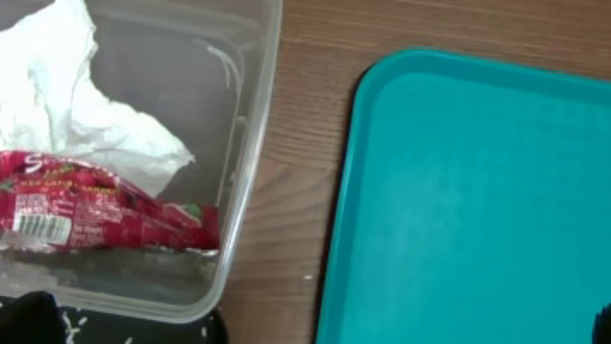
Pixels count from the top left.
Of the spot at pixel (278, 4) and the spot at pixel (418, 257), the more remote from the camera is the spot at pixel (418, 257).
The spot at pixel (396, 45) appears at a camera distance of 15.6 in.
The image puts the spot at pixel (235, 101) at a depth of 14.9 in.
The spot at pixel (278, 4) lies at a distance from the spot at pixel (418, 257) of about 7.7 in.
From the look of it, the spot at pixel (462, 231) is 15.1 in from the camera.
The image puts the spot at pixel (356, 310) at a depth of 14.7 in.
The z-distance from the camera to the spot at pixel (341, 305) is 14.6 in.
